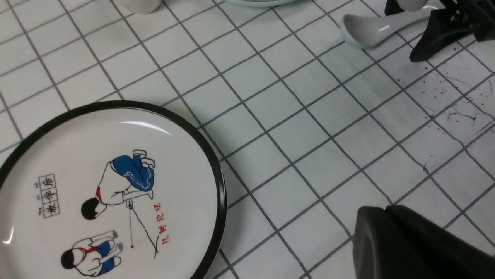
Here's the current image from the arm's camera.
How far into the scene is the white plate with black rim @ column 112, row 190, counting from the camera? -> roughly 29.8 cm
